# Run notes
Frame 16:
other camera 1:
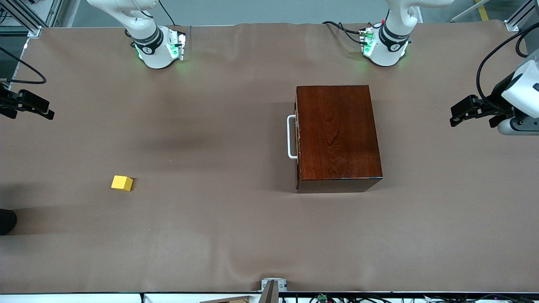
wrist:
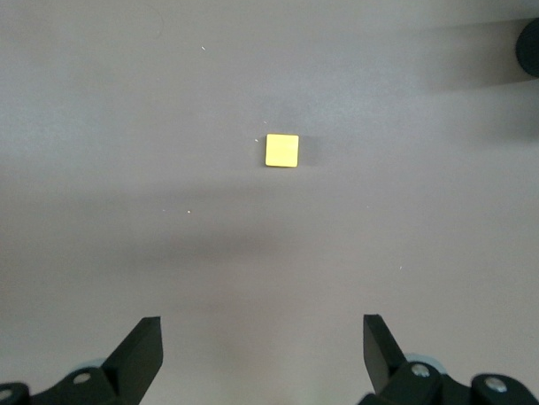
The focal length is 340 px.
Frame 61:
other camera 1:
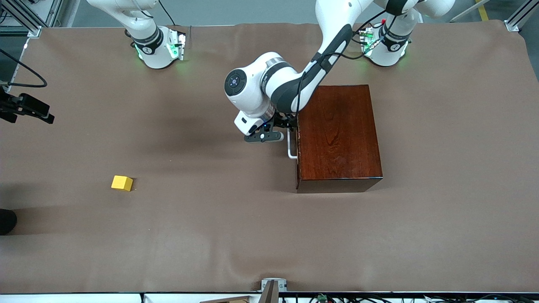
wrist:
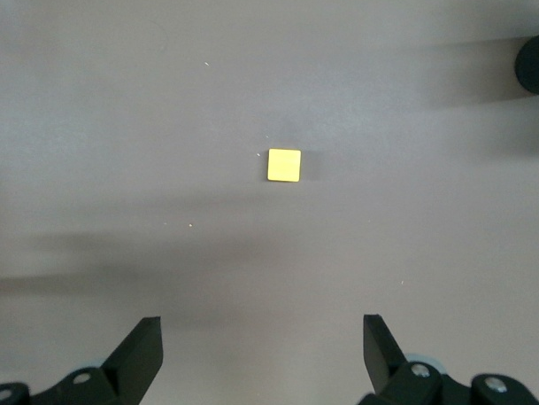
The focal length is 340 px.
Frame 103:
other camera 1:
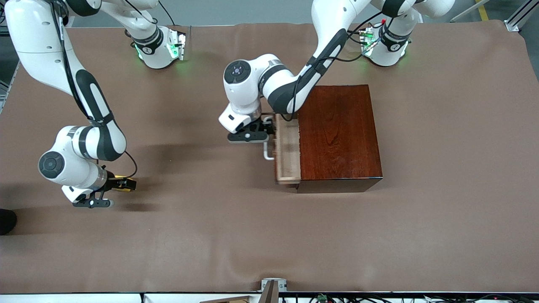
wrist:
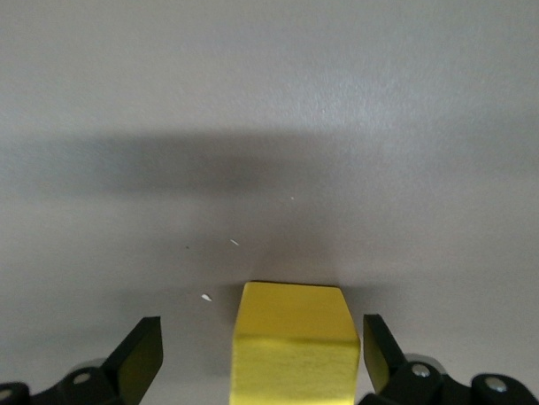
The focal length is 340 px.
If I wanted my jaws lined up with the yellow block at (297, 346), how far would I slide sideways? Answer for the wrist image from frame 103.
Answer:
Right 1.5 centimetres
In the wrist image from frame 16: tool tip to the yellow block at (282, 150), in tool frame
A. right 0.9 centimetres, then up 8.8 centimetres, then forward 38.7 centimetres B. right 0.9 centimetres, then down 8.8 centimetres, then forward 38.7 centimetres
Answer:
A
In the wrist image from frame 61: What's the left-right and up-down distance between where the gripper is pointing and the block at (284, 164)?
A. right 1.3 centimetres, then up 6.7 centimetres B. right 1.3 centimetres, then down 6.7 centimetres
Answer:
A
